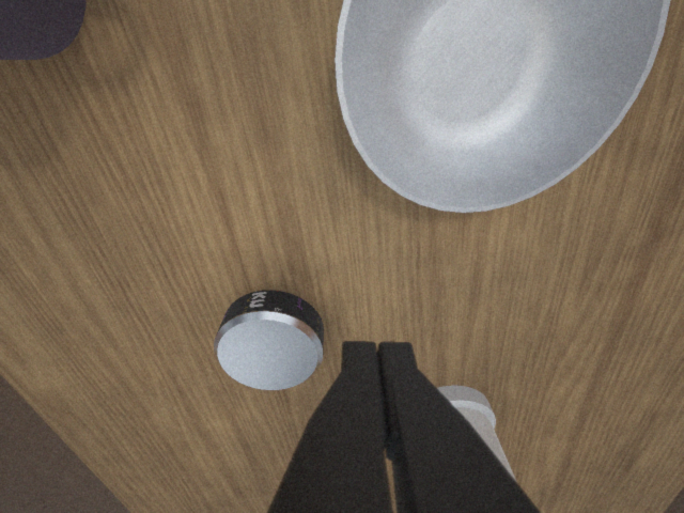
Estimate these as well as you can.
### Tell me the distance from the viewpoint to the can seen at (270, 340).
Maybe 25.2 centimeters.

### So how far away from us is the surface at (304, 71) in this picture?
19.3 centimeters from the camera.

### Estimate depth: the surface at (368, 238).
About 25.0 centimeters from the camera.

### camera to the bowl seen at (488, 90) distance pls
Approximately 19.7 centimeters.

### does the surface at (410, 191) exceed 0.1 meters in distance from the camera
yes

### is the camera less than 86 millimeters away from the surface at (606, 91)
no

